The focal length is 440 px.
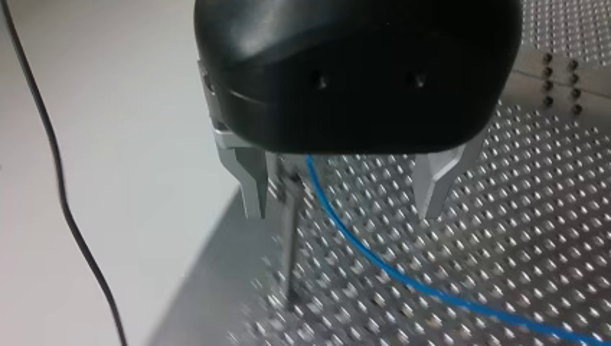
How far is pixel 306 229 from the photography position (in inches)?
13.48

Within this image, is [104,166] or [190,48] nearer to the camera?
[104,166]

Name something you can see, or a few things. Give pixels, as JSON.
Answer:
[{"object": "loose black wire", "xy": [61, 188]}, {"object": "cable", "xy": [373, 260]}]

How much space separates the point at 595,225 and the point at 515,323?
0.13 meters

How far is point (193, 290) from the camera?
1.006ft

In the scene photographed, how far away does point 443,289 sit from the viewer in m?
0.32

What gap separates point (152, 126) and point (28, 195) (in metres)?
0.12

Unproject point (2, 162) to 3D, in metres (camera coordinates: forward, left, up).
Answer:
(0.384, 0.270, 0.021)

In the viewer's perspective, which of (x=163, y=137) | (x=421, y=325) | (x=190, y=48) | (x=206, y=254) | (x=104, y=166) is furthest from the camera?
(x=190, y=48)

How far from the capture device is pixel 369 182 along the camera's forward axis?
38.1cm

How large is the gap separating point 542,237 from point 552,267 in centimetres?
2.7

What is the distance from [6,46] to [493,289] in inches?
21.80

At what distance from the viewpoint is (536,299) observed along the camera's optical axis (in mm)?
322

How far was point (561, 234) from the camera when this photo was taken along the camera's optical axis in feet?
1.19

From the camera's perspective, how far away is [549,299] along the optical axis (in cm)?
32.3

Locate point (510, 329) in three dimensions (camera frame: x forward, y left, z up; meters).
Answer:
(0.305, -0.139, -0.099)

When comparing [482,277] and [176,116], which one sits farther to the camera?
[176,116]

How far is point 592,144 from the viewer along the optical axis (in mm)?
439
